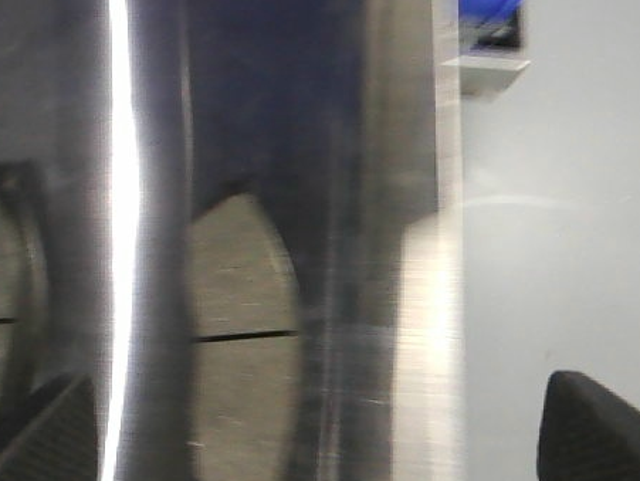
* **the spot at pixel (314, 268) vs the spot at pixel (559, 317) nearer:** The spot at pixel (314, 268)
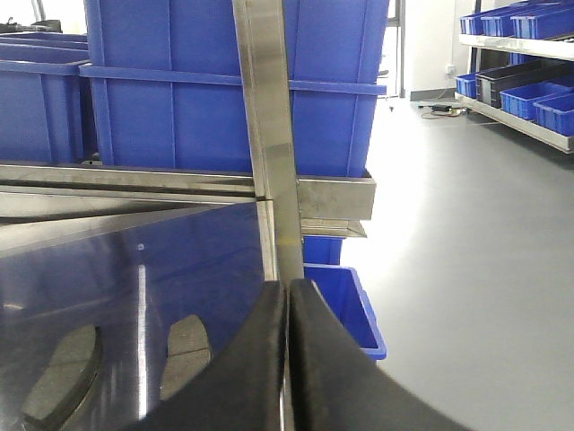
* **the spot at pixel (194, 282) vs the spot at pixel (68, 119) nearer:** The spot at pixel (194, 282)
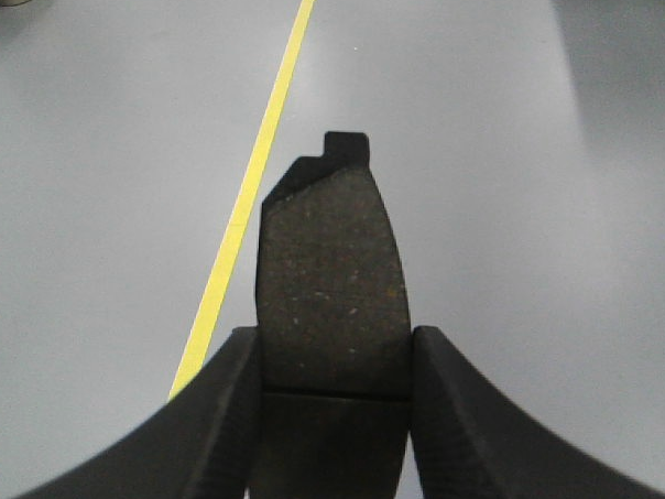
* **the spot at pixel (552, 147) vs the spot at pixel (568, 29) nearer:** The spot at pixel (552, 147)
